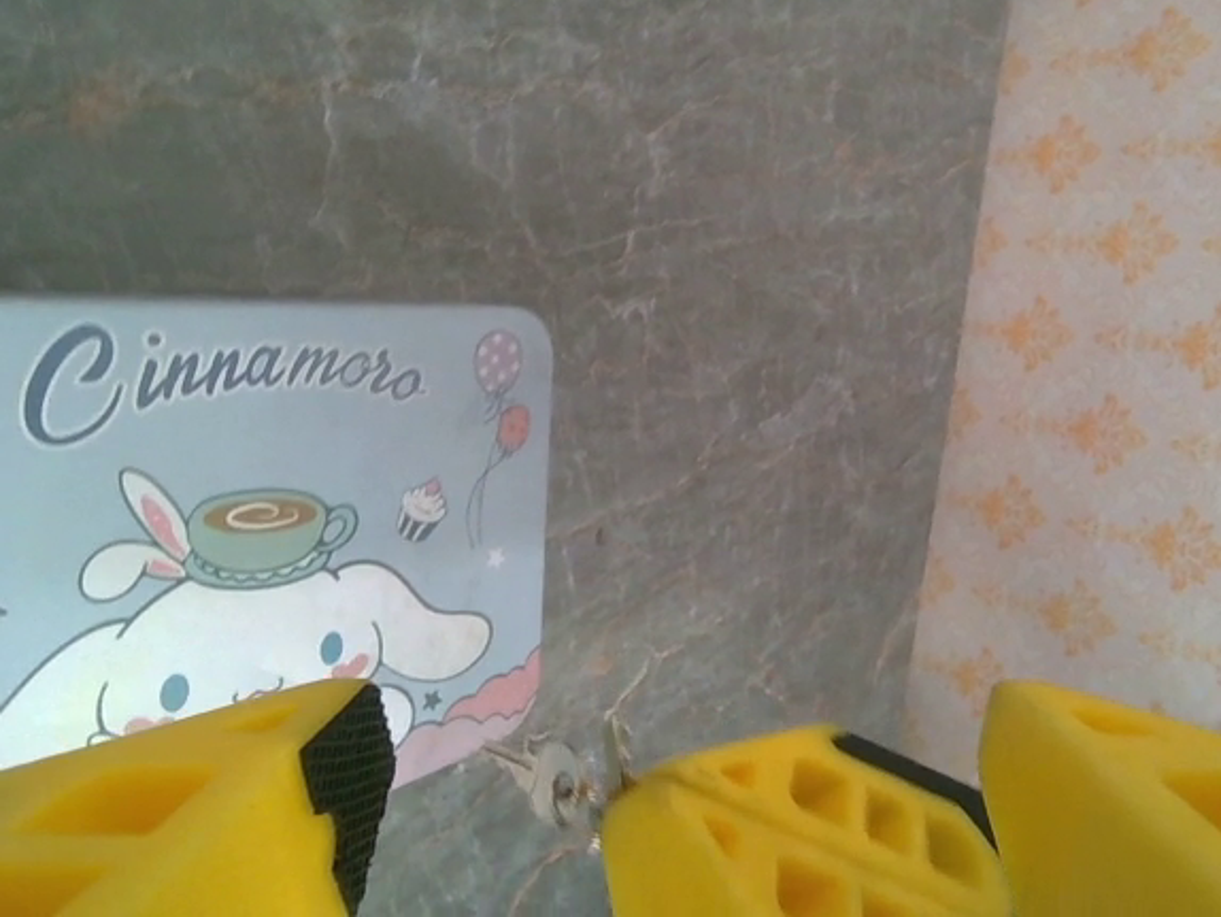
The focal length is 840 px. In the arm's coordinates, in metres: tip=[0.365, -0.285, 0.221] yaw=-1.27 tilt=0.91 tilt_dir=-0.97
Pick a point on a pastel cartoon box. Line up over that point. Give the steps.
Pastel cartoon box: at (262, 496)
Where the gripper would land: (208, 495)
Error right in the picture ≈ 0.011 m
Error up in the picture ≈ -0.003 m
Picture right, in the arm's axes = (cos(yaw), sin(yaw)) = (cos(-1.27), sin(-1.27)) = (0.296, -0.955)
Picture up, in the arm's axes = (-sin(yaw), cos(yaw)) = (0.955, 0.296)
Move = error right · picture right + error up · picture up = 0.011 · (0.296, -0.955) + (-0.003) · (0.955, 0.296) = (0.000, -0.011) m
New position = tip + move = (0.365, -0.285) + (0.000, -0.011) = (0.365, -0.296) m
Length of the move = √(0.000² + (-0.011)²) = 0.011 m
Already lined up (within 0.02 m)? 0.011 < 0.02, so yes
